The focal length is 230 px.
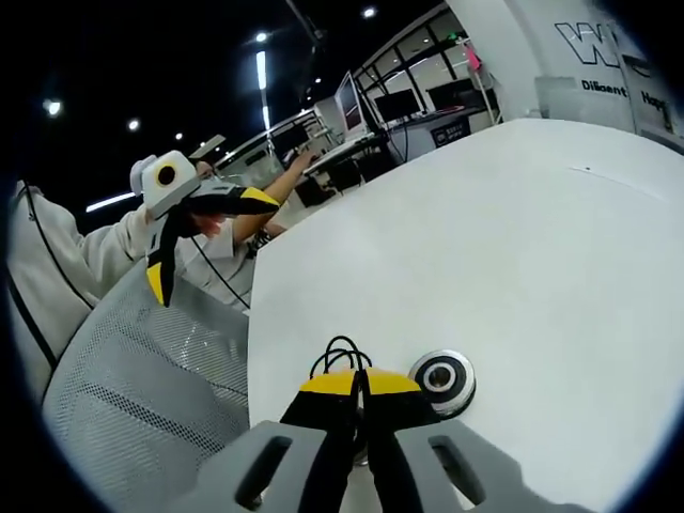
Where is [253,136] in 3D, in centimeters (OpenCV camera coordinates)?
(-245.0, -317.1, 466.2)

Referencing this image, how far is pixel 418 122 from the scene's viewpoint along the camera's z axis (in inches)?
70.74

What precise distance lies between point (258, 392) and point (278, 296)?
0.507ft

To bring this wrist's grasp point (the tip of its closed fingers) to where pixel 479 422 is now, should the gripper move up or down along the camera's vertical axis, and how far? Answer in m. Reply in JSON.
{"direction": "down", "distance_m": 0.031}

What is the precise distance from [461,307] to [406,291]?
0.192 feet

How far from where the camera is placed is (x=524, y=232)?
0.615 ft

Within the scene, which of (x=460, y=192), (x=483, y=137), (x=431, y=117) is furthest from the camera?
(x=431, y=117)

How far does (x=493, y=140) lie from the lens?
19.27 inches

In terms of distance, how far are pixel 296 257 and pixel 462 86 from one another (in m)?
3.211

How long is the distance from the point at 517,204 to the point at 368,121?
0.593 metres

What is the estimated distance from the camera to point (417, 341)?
161 mm

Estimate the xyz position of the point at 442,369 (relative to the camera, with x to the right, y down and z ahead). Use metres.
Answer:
(0.053, 0.062, 0.113)

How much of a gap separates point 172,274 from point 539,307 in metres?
0.333

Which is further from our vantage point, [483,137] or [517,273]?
[483,137]

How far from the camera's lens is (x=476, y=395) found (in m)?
0.105

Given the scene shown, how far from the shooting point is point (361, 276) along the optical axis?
26.3cm

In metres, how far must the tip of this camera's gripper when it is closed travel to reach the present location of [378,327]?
0.067

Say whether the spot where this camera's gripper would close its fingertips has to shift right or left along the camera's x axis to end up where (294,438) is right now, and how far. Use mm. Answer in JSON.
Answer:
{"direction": "left", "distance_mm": 20}

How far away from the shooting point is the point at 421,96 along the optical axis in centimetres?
315.0

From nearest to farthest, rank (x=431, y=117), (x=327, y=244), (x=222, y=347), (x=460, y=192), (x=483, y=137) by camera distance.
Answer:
(x=222, y=347), (x=460, y=192), (x=327, y=244), (x=483, y=137), (x=431, y=117)

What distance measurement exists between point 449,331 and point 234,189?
262mm

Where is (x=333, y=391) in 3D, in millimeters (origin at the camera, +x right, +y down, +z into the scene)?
(-7, 51, 79)

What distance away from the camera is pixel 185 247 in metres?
0.646

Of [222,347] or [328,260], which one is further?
[328,260]

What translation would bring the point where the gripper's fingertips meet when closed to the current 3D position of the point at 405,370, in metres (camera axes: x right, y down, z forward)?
(0.035, 0.015, 0.020)

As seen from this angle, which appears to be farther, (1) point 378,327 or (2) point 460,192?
(2) point 460,192

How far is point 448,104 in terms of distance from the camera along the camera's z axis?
7.809ft
